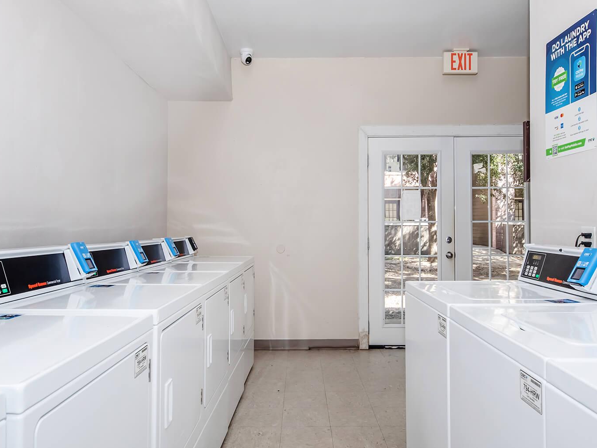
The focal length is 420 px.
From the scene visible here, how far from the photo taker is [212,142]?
3.86 meters

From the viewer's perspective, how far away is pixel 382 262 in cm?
388

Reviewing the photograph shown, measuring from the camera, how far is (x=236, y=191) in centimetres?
387

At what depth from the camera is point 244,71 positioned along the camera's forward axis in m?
3.87

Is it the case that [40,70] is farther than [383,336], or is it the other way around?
[383,336]

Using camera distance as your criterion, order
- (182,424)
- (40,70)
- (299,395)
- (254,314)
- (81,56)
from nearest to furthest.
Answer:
1. (182,424)
2. (40,70)
3. (81,56)
4. (299,395)
5. (254,314)

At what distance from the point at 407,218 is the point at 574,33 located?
2185 mm

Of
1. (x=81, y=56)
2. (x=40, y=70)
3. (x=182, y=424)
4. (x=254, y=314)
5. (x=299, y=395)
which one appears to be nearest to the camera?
(x=182, y=424)

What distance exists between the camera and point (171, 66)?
118 inches

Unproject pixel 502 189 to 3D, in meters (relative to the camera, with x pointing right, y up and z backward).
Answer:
(1.80, 0.30, -3.86)

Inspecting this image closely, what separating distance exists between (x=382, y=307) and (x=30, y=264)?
120 inches

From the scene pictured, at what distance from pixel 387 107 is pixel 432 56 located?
0.60 m

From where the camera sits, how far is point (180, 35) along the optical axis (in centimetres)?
252

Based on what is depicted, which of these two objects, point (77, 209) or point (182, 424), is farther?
point (77, 209)

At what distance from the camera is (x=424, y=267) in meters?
3.87

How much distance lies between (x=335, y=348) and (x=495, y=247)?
1.70 meters

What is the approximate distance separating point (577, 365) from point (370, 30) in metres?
3.11

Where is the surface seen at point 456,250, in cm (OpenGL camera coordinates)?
(140, -24, -383)

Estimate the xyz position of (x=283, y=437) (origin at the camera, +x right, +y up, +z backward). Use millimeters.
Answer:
(-87, -1151, -2259)

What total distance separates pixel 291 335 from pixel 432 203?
68.6 inches

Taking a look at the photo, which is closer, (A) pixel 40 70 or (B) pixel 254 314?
(A) pixel 40 70

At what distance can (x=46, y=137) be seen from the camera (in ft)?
6.42

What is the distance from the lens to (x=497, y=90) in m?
3.87
